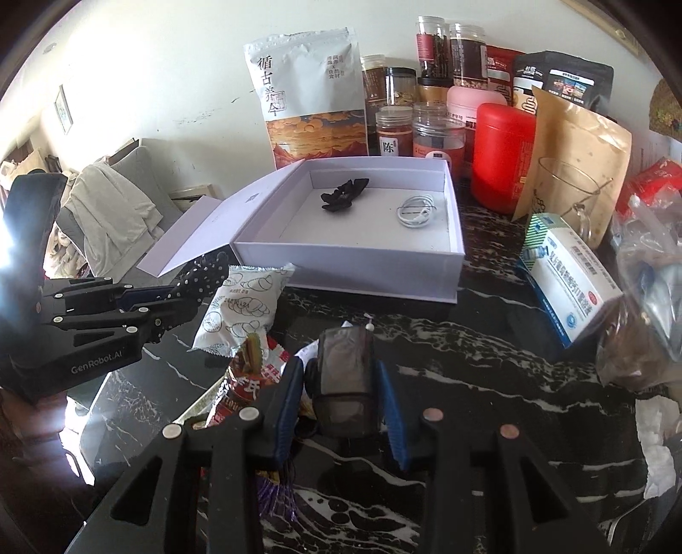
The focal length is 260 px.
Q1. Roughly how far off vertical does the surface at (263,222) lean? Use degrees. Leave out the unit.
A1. 4

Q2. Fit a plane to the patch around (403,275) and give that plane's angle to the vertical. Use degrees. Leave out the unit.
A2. 0

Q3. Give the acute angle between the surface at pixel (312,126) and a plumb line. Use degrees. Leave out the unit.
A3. 5

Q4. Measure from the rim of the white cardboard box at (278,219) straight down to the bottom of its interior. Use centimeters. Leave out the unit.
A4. 5.7

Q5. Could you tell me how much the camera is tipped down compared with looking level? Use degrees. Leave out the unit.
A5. 45

